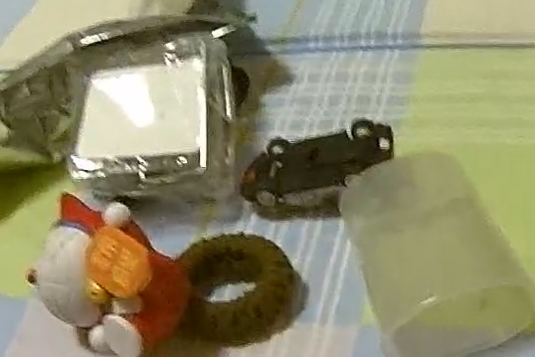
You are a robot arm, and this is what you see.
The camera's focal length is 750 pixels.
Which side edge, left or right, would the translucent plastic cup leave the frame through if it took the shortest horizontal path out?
right
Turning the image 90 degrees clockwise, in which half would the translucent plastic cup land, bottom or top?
bottom
